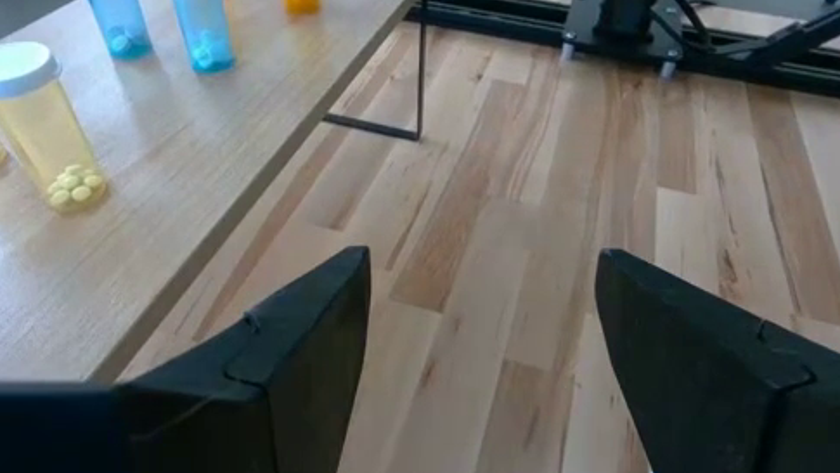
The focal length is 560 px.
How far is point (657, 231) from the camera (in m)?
0.423
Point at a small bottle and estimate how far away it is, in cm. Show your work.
Position in the image: (11, 75)
Endpoints: (11, 144), (70, 104)
Size in the image = sqrt((70 - 11)^2 + (144 - 104)^2) = 71 px
Physical size: about 2.5 cm
Distance = focal length * physical size / size in the image = 560 * 2.5 / 71 = 19.7 cm
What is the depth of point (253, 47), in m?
0.318
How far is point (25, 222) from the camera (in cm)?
21.3
